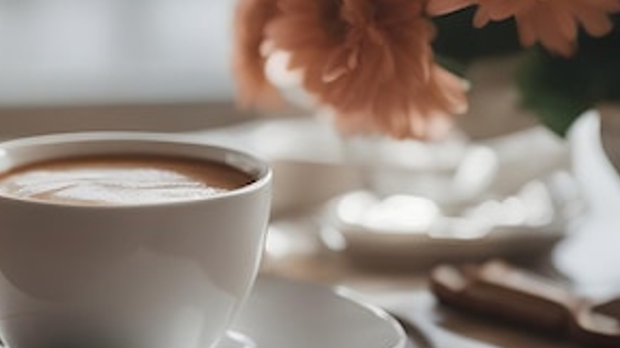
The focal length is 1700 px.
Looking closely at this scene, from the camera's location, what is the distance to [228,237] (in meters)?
0.69

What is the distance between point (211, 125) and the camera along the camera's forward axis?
80.7 inches

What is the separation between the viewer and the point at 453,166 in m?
1.06

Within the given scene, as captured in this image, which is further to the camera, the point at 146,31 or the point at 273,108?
the point at 146,31

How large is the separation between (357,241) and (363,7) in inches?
8.3

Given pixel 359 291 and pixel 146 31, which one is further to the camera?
pixel 146 31

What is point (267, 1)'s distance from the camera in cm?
88

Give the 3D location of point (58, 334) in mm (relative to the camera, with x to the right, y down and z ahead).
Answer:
(-101, 64, 693)

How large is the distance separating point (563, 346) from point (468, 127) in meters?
0.21

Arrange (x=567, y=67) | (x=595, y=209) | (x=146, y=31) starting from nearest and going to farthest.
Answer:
(x=567, y=67)
(x=595, y=209)
(x=146, y=31)

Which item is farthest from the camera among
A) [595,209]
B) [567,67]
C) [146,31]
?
[146,31]

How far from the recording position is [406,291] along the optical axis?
0.91 m

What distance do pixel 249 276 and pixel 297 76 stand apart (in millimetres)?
137

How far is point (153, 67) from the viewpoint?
267 cm

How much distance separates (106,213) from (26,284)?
5 cm

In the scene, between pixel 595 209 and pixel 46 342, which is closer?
pixel 46 342

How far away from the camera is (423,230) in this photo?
3.13ft

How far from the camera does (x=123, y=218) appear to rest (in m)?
0.66

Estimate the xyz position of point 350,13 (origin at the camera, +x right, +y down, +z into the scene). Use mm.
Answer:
(19, -73, 778)

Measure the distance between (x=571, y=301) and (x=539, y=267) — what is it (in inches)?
4.5

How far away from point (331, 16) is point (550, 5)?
0.34 feet

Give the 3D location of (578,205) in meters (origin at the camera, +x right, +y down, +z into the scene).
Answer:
(0.16, 0.02, 1.01)

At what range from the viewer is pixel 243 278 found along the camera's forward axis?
714 mm
